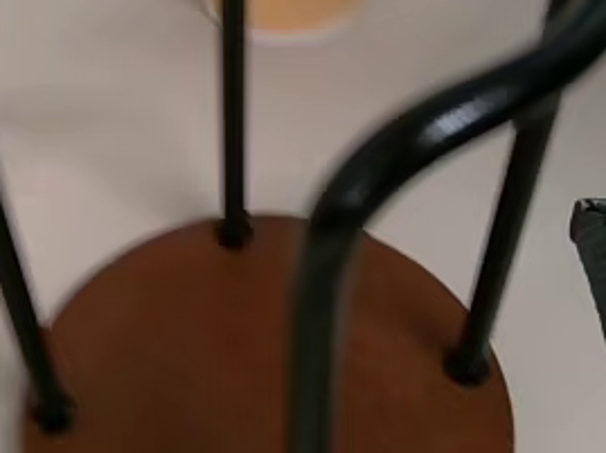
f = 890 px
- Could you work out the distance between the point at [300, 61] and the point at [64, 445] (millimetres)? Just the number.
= 150
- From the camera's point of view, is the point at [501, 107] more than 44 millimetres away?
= Yes
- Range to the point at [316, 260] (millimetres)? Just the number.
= 107
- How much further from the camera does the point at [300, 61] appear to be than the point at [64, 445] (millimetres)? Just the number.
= 99
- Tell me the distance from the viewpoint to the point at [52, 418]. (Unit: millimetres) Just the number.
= 192
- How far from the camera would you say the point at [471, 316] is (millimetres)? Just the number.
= 199
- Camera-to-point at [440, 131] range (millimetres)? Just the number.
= 98
